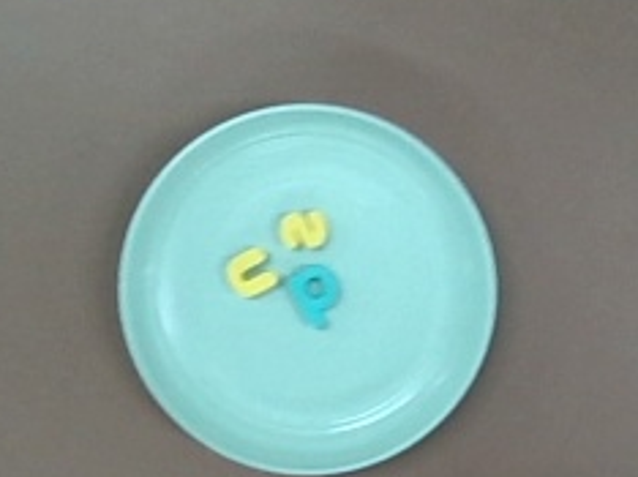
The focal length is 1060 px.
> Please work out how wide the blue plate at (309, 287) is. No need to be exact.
20 centimetres
